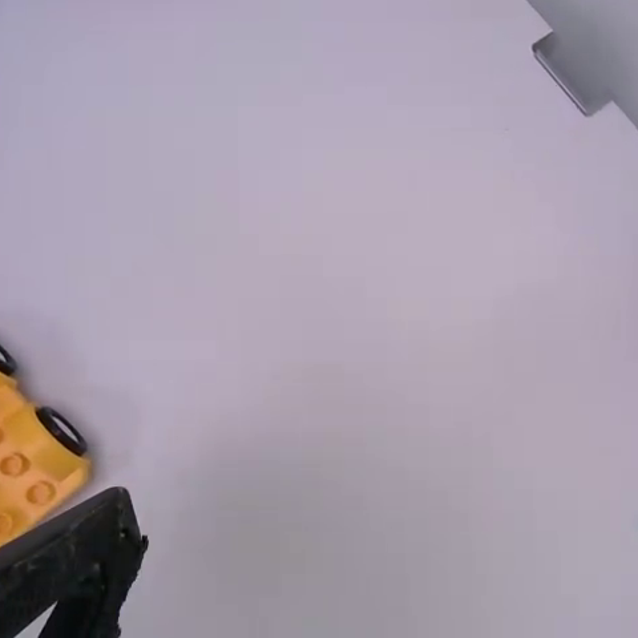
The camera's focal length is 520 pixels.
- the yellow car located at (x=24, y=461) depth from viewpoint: 21.1 cm.
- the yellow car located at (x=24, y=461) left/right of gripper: Left.
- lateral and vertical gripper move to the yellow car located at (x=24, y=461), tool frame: 15.0 cm left and 7.0 cm down.
